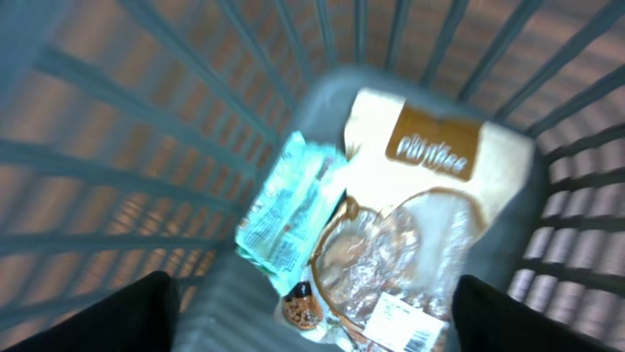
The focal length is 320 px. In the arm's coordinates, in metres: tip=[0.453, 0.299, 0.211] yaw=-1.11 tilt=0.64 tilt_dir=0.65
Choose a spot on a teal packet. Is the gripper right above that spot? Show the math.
Teal packet: at (283, 223)
Spot straight below the gripper: (341, 252)
Gap right in the picture: about -0.045 m
Gap up in the picture: about 0.024 m
Picture right, in the arm's axes = (cos(yaw), sin(yaw)) = (cos(-1.11), sin(-1.11)) = (0.445, -0.896)
Picture up, in the arm's axes = (-sin(yaw), cos(yaw)) = (0.896, 0.445)
Move = gap right * picture right + gap up * picture up = -0.045 * (0.445, -0.896) + 0.024 * (0.896, 0.445) = (0.001, 0.051) m
New position = tip + move = (0.453, 0.299) + (0.001, 0.051) = (0.454, 0.350) m
Distance to move = sqrt(0.001^2 + 0.051^2) = 0.051 m
Lined up (within 0.02 m)? 0.051 >= 0.02, so no
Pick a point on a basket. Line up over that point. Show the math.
Basket: at (159, 91)
Spot straight below the gripper: (341, 252)
Gap right in the picture: about -0.078 m
Gap up in the picture: about 0.083 m
Picture right, in the arm's axes = (cos(yaw), sin(yaw)) = (cos(-1.11), sin(-1.11)) = (0.445, -0.896)
Picture up, in the arm's axes = (-sin(yaw), cos(yaw)) = (0.896, 0.445)
Move = gap right * picture right + gap up * picture up = -0.078 * (0.445, -0.896) + 0.083 * (0.896, 0.445) = (0.040, 0.107) m
New position = tip + move = (0.453, 0.299) + (0.040, 0.107) = (0.493, 0.406) m
Distance to move = sqrt(0.040^2 + 0.107^2) = 0.114 m
Already lined up (within 0.02 m)? 0.114 >= 0.02, so no
